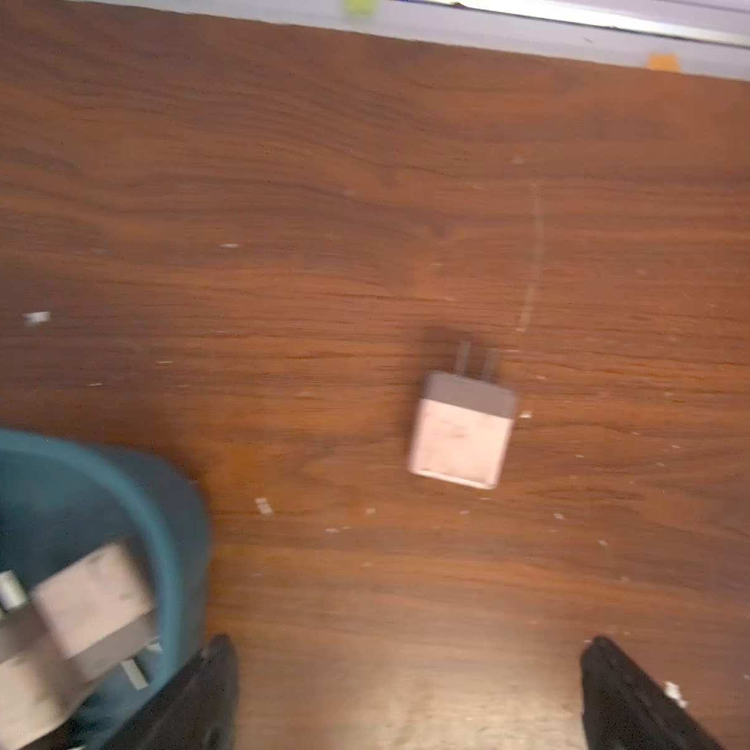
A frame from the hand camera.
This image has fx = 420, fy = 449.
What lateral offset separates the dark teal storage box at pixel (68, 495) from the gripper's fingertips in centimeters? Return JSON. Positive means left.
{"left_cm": 15.8}
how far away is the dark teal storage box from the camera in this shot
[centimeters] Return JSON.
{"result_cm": 19.7}
